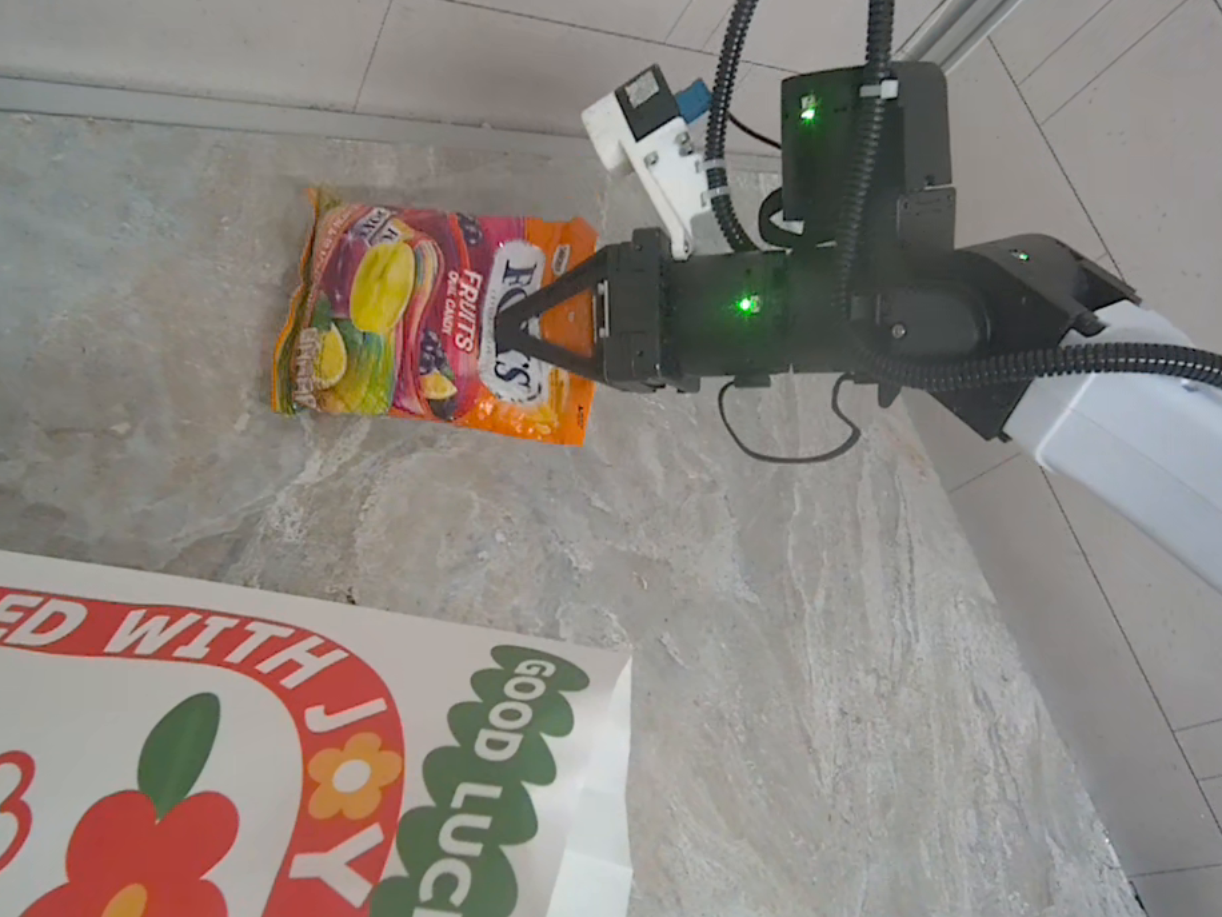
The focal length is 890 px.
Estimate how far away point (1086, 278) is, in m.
0.386
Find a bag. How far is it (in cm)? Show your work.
Pixel: (388, 347)
Opposite edges: (429, 419), (452, 213)
Span in pixels = √((452 - 429)² + (419 - 213)²) = 207 px
Actual span ≈ 11.2 cm
Distance from the camera = focal length × actual span / span in pixels = 890 × 11.2 / 207 = 48.2 cm
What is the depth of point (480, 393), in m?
0.490
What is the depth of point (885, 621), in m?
0.647
